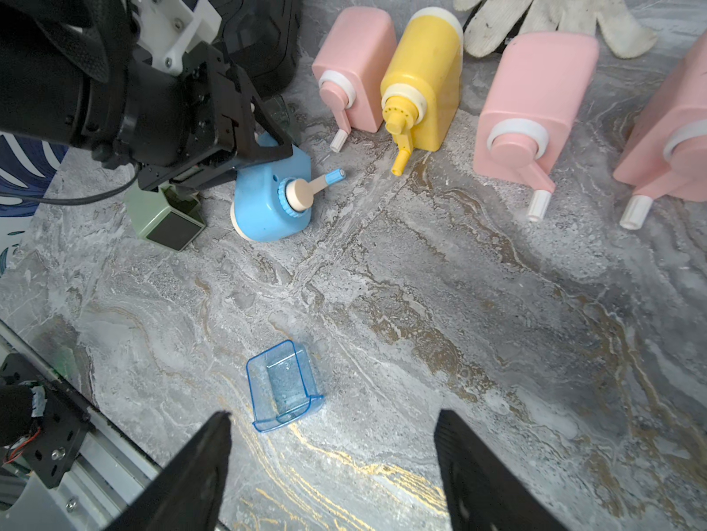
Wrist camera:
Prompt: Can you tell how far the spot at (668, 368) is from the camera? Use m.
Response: around 0.204 m

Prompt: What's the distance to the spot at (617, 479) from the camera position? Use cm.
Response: around 19.6 cm

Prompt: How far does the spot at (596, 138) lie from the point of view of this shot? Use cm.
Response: around 25.3 cm

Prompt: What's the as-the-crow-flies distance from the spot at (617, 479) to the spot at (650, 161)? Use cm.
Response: around 18.9 cm

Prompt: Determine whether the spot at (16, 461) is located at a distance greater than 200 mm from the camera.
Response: yes

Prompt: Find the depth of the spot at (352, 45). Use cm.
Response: around 24.9 cm

